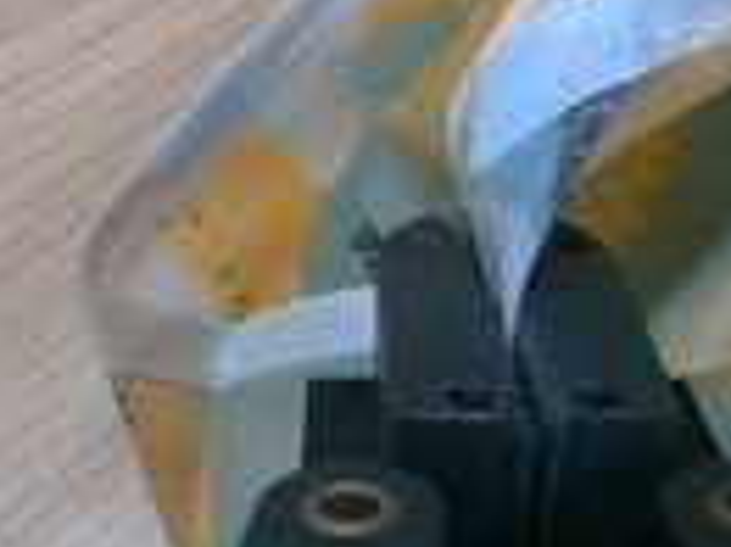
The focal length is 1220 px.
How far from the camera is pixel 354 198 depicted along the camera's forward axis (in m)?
0.127

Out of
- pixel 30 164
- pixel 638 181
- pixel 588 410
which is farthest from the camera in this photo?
pixel 30 164

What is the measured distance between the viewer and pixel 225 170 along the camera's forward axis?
13.0 cm

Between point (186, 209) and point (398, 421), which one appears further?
point (186, 209)

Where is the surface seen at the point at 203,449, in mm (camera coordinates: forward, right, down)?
(116, -15, 17)

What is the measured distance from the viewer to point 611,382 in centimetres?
8.1

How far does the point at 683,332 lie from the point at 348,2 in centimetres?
5.2

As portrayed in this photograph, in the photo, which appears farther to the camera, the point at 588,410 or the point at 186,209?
the point at 186,209

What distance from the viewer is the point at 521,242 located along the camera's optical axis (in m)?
0.095

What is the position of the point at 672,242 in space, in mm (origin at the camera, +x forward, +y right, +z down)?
(121, 31, -3)

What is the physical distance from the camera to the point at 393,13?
0.441ft

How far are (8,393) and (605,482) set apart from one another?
7.9 cm

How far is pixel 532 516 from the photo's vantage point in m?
0.080

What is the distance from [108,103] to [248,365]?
0.152ft

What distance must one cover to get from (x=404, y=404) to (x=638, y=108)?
0.103 feet

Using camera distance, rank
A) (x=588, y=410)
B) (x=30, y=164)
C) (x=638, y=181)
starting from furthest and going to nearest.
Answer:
(x=30, y=164)
(x=638, y=181)
(x=588, y=410)

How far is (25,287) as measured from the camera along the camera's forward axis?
0.458 ft

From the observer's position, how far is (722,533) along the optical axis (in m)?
0.070

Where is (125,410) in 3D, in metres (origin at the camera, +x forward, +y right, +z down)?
(0.125, -0.025, 0.014)

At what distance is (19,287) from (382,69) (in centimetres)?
4.9

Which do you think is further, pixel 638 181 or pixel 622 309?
pixel 638 181

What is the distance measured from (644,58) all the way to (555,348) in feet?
0.079

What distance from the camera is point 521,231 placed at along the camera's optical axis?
9.5 centimetres
